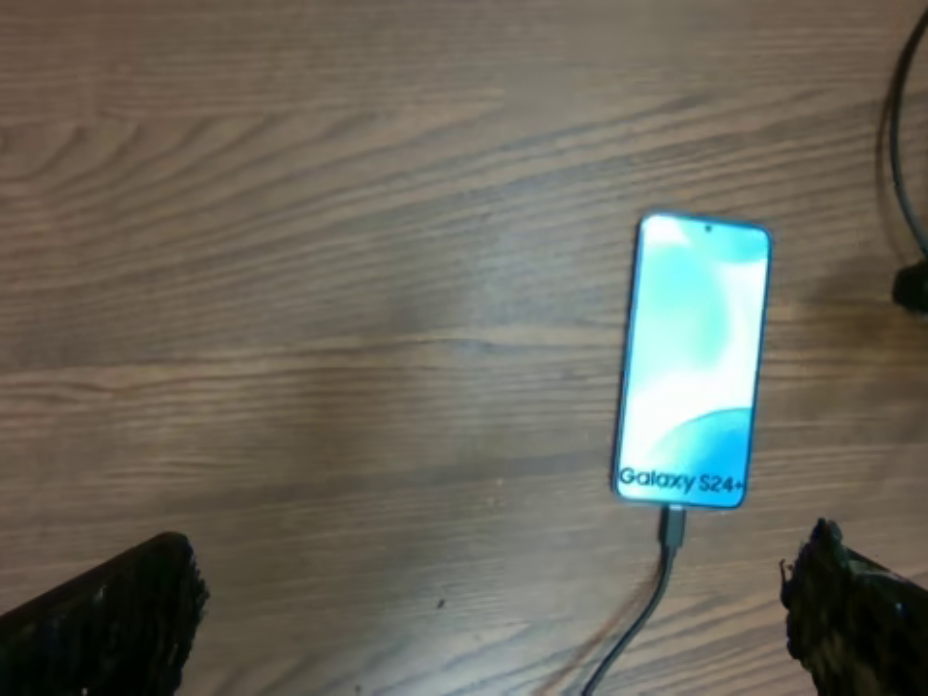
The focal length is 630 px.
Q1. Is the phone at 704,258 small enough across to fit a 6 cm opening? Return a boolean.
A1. False

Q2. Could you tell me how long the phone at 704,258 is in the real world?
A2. close to 15.6 cm

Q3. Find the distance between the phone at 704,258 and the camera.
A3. I'd estimate 34.3 cm.

